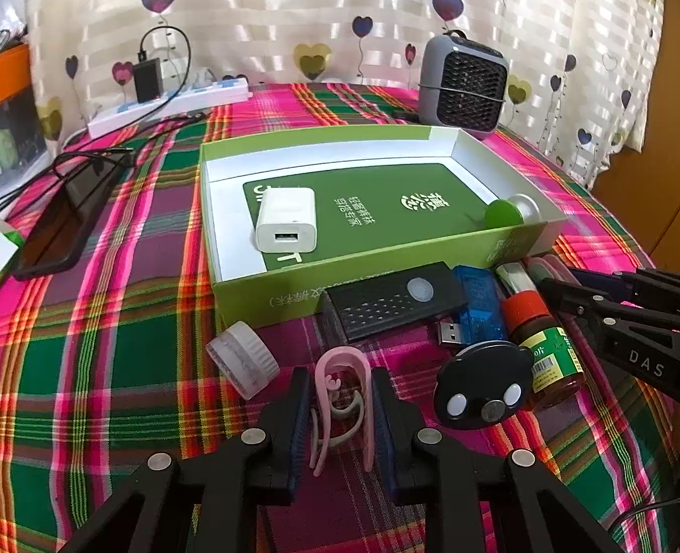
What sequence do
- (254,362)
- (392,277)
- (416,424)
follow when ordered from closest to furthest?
(416,424) → (254,362) → (392,277)

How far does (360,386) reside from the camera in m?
0.122

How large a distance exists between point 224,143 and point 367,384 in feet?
0.632

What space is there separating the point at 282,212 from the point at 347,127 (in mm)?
116

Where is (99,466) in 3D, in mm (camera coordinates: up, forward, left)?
(-78, 83, 103)

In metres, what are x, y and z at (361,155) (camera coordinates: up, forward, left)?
(0.105, 0.254, -0.019)

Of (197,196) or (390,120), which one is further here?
(390,120)

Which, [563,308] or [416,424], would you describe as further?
[563,308]

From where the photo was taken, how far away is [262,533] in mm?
80

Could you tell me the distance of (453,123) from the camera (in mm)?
329

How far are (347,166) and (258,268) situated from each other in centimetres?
13.2

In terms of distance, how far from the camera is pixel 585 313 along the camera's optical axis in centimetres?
13.4

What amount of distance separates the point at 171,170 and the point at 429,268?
22.9 cm

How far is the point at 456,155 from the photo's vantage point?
0.929ft

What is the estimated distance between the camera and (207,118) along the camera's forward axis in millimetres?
330

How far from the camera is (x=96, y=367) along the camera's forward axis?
0.114m

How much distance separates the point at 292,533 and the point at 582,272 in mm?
219

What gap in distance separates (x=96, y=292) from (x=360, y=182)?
0.657 ft

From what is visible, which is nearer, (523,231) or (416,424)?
(416,424)

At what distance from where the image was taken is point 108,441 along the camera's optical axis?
92mm

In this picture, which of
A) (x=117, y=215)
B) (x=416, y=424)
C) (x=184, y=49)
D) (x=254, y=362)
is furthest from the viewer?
(x=184, y=49)

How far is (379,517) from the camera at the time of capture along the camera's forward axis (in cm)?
8.8

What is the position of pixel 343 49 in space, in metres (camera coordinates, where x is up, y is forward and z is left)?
(0.406, 0.446, -0.008)
